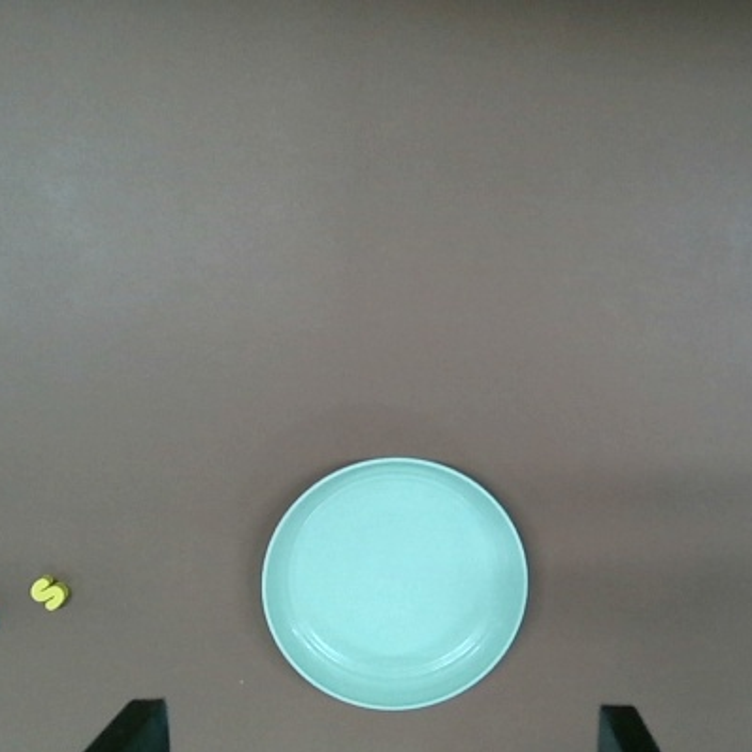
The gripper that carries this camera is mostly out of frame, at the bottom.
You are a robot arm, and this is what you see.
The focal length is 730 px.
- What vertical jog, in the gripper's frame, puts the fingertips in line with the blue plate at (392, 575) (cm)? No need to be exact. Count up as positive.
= -8
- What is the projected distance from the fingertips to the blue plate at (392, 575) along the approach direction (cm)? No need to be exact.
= 39
